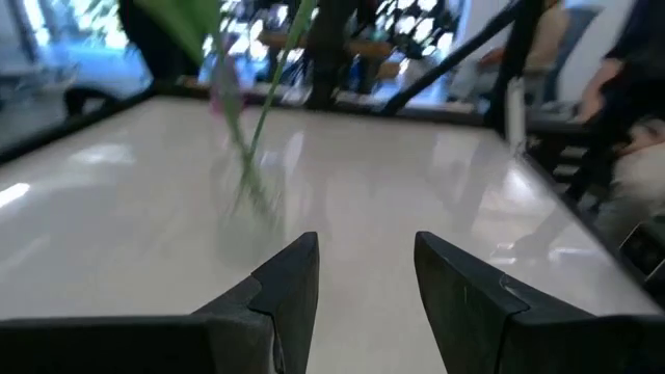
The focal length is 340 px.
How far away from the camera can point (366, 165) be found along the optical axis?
1.668 feet

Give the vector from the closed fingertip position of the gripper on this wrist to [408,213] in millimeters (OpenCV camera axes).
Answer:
(77, 8, 293)

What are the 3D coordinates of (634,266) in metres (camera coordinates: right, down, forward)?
(0.291, 0.074, 0.325)

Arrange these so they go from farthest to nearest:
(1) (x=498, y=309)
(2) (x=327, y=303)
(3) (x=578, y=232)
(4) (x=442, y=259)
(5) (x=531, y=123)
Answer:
(5) (x=531, y=123) > (3) (x=578, y=232) > (2) (x=327, y=303) > (4) (x=442, y=259) > (1) (x=498, y=309)

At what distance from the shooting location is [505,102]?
65.9cm

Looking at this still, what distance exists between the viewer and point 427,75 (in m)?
0.66

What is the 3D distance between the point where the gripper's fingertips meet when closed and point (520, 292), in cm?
5.1

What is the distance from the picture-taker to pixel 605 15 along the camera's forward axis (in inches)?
82.25

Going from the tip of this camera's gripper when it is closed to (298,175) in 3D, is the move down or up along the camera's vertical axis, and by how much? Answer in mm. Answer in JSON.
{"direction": "up", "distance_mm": 40}

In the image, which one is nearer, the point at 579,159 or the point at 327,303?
the point at 327,303

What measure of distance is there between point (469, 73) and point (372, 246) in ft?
7.82

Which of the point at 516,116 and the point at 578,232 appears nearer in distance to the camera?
the point at 578,232

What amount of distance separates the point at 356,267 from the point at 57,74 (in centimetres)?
466.2

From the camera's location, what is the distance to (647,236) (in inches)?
12.39

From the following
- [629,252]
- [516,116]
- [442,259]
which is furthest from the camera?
[516,116]

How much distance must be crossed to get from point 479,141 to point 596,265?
0.34 metres

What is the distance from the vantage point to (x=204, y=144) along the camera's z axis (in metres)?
0.52

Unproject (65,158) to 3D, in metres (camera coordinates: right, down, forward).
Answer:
(-0.365, -0.043, 0.450)

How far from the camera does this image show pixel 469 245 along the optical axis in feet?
1.17

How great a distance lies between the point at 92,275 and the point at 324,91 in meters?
0.53

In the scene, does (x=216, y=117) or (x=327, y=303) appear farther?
(x=216, y=117)

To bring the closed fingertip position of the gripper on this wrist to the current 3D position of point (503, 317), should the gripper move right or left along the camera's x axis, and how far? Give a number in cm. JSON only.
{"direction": "right", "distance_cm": 1.9}

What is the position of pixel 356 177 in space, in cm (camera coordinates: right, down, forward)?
(2.9, -1.9, 47.2)

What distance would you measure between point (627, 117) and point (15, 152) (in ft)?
3.40

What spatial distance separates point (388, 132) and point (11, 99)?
3966mm

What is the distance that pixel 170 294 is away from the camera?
0.27 metres

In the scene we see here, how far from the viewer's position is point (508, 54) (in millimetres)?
631
